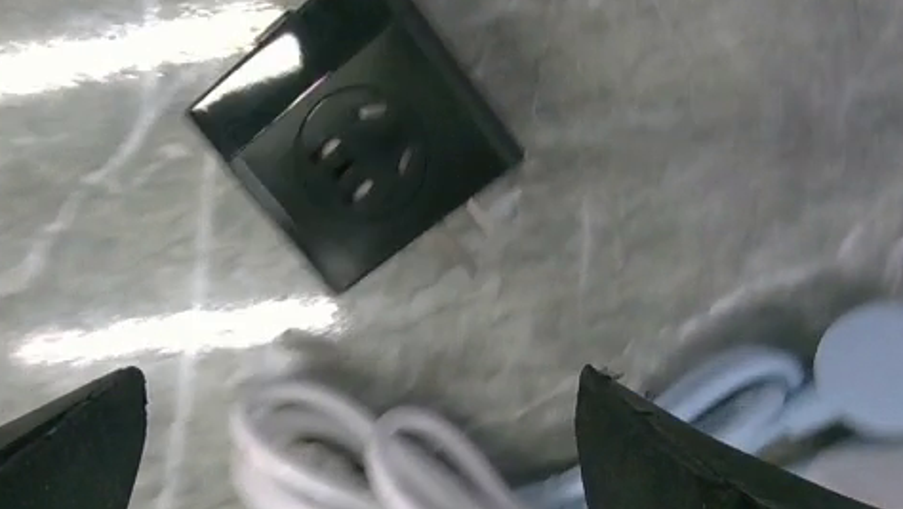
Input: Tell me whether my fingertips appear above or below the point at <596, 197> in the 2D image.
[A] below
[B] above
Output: [A]
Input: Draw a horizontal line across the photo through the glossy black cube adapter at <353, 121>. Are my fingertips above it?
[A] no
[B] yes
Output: [A]
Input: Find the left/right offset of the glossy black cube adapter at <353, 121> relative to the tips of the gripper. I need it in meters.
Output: left 0.002 m
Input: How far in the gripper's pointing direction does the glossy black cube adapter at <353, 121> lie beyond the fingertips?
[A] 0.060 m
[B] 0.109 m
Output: [A]
